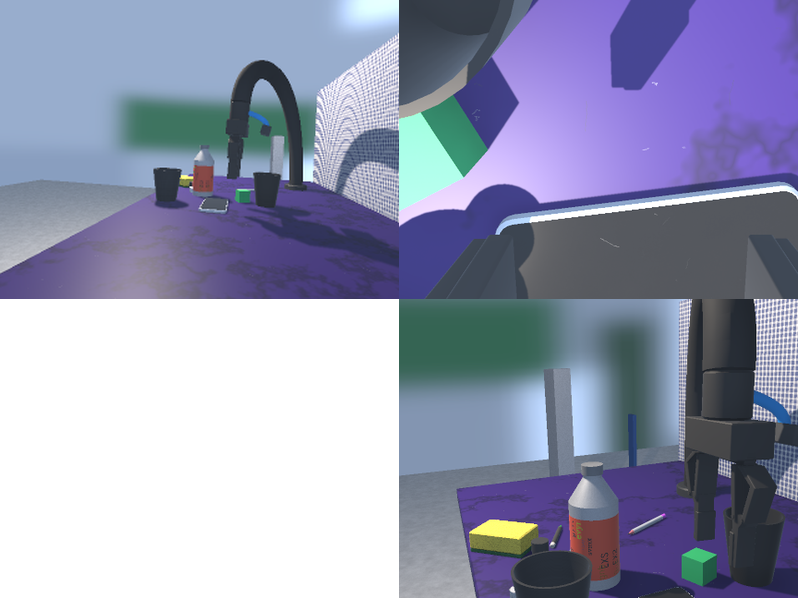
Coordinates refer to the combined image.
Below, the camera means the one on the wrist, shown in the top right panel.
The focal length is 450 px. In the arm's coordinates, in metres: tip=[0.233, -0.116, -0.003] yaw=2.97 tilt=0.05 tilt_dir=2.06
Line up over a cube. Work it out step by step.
Cube: pixel (419, 154)
Going straight down, the gripper lands at: (625, 173)
Offset right in the picture ~ -0.079 m
Offset up in the picture ~ 0.021 m
Picture right, in the arm's axes = (cos(yaw), sin(yaw)) = (cos(2.97), sin(2.97)) = (-0.985, 0.171)
Picture up, in the arm's axes = (-sin(yaw), cos(yaw)) = (-0.171, -0.985)
Move = offset right * picture right + offset up * picture up = -0.079 * (-0.985, 0.171) + 0.021 * (-0.171, -0.985) = (0.074, -0.034) m
Target = tip + move = (0.233, -0.116) + (0.074, -0.034) = (0.307, -0.150) m
Length of the move = sqrt(0.074**2 + (-0.034)**2) = 0.081 m
Lined up already (within 0.02 m)? 0.081 >= 0.02, so no
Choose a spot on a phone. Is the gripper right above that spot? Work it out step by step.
Phone: pixel (646, 257)
Going straight down, the gripper lands at: (625, 173)
Offset right in the picture ~ 0.010 m
Offset up in the picture ~ -0.040 m
Picture right, in the arm's axes = (cos(yaw), sin(yaw)) = (cos(2.97), sin(2.97)) = (-0.985, 0.171)
Picture up, in the arm's axes = (-sin(yaw), cos(yaw)) = (-0.171, -0.985)
Move = offset right * picture right + offset up * picture up = 0.010 * (-0.985, 0.171) + (-0.040) * (-0.171, -0.985) = (-0.003, 0.041) m
Target = tip + move = (0.233, -0.116) + (-0.003, 0.041) = (0.230, -0.075) m
Length of the move = sqrt((-0.003)**2 + 0.041**2) = 0.041 m
Lined up (within 0.02 m)? 0.041 >= 0.02, so no
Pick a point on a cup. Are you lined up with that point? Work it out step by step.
Cup: pixel (437, 9)
Going straight down, the gripper lands at: (625, 173)
Offset right in the picture ~ -0.078 m
Offset up in the picture ~ 0.074 m
Picture right, in the arm's axes = (cos(yaw), sin(yaw)) = (cos(2.97), sin(2.97)) = (-0.985, 0.171)
Picture up, in the arm's axes = (-sin(yaw), cos(yaw)) = (-0.171, -0.985)
Move = offset right * picture right + offset up * picture up = -0.078 * (-0.985, 0.171) + 0.074 * (-0.171, -0.985) = (0.064, -0.086) m
Target = tip + move = (0.233, -0.116) + (0.064, -0.086) = (0.297, -0.202) m
Length of the move = sqrt(0.064**2 + (-0.086)**2) = 0.107 m
Lined up (within 0.02 m)? 0.107 >= 0.02, so no
